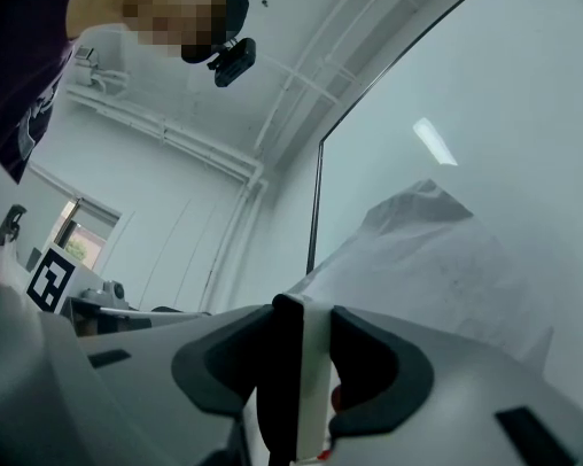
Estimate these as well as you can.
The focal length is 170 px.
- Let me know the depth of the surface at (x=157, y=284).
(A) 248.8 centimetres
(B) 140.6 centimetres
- (B)
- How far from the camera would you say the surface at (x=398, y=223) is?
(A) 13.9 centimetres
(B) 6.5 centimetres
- (A)
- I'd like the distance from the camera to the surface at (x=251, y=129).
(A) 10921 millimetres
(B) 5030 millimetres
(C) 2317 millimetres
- (C)
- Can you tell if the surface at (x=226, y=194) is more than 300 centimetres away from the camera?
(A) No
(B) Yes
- (A)
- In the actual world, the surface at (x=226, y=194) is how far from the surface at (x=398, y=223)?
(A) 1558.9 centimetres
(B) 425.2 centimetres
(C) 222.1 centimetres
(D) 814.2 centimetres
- (C)
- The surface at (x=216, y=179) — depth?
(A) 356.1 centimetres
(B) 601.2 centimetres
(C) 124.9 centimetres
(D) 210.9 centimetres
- (D)
